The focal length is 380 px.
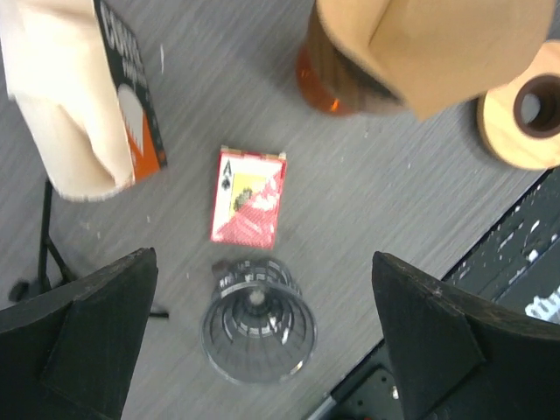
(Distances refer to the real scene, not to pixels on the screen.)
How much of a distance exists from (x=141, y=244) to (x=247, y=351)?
0.513 ft

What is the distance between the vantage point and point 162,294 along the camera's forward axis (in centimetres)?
40.9

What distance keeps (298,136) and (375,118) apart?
0.080 m

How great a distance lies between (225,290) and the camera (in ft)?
1.101

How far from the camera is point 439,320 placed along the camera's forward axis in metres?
0.091

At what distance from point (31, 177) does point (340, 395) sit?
418mm

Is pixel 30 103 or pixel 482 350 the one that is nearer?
pixel 482 350

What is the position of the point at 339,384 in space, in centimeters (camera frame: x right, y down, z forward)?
(7.1, 20.6, 44.5)

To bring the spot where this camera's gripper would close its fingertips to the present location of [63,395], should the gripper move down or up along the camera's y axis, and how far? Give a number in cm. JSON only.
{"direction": "down", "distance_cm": 2.2}

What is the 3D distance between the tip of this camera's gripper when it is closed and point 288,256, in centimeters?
26.4

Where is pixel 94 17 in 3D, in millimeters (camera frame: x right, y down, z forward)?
(-117, -121, 234)

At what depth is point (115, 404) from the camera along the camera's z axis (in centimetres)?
10.9

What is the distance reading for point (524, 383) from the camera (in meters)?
0.062

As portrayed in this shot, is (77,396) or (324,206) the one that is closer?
(77,396)

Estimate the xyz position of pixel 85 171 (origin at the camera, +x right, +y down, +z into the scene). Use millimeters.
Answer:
(-136, -27, 259)

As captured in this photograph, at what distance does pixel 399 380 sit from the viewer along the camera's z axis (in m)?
0.120

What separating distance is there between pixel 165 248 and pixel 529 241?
39.9cm

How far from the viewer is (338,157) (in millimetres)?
392

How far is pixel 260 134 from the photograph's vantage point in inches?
15.07

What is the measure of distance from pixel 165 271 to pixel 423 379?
0.345m

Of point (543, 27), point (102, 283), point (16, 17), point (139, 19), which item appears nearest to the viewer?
point (102, 283)

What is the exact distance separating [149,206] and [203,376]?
0.675 feet

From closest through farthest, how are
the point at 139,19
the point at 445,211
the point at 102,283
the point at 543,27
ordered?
the point at 102,283 < the point at 543,27 < the point at 139,19 < the point at 445,211

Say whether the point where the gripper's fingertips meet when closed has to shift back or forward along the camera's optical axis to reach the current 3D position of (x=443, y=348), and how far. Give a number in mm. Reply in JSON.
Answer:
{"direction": "back", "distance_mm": 59}

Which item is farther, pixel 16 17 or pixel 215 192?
pixel 215 192

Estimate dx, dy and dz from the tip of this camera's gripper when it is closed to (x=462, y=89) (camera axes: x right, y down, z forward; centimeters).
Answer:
(9.1, -7.4, 2.7)

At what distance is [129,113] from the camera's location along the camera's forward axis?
28.1 cm
